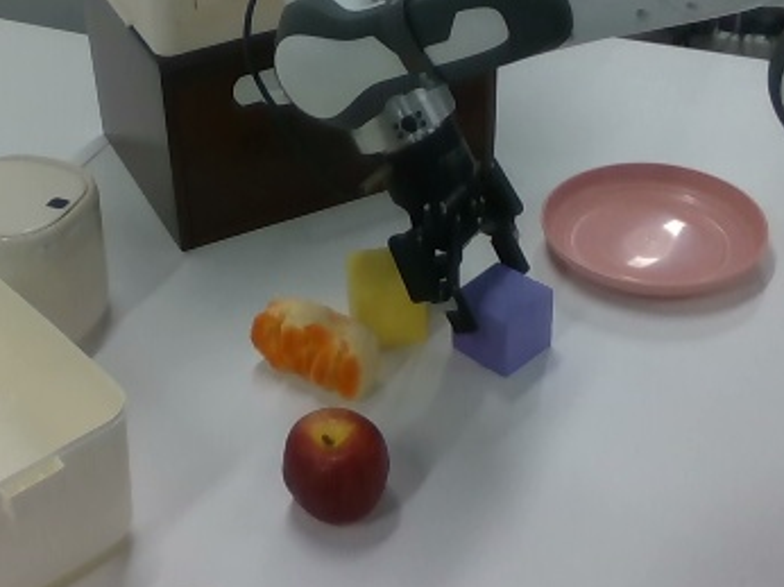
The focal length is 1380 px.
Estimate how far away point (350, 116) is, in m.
0.967
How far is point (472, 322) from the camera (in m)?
1.116
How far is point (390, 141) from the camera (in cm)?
108.4
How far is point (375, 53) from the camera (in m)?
0.911
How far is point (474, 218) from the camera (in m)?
1.141
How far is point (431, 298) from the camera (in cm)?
109.5
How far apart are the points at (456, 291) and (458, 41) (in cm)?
30.6
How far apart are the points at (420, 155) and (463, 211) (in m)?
0.075
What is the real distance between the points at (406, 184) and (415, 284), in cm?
8.0
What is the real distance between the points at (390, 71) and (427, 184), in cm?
20.6
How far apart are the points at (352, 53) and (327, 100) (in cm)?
4.7
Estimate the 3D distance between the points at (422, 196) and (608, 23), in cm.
31.3
